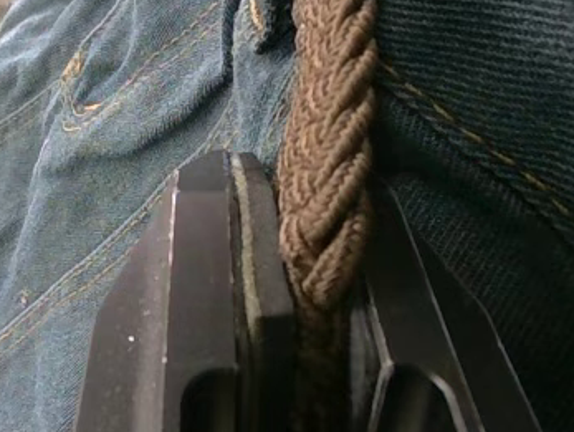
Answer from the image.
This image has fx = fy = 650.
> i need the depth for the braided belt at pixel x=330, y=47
7.5 cm
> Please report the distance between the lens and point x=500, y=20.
7.9 cm
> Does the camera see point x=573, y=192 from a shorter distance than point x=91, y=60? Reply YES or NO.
YES
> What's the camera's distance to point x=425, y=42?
8.5 cm
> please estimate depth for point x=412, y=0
8.4 cm
